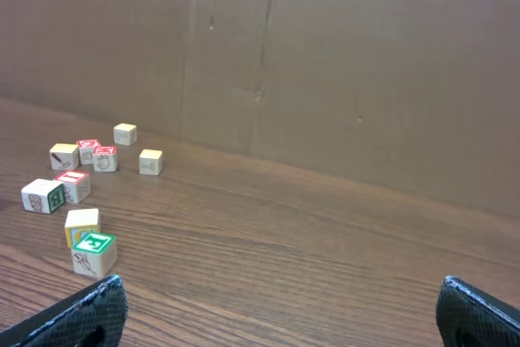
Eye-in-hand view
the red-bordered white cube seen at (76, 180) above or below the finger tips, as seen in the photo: Above.
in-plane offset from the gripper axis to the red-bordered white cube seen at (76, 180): Left: 26.0 cm / down: 10.3 cm.
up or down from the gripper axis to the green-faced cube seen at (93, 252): Down.
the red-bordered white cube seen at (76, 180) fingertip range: 40.5 cm.
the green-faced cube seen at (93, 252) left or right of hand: Left.
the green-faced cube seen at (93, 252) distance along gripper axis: 17.4 cm.
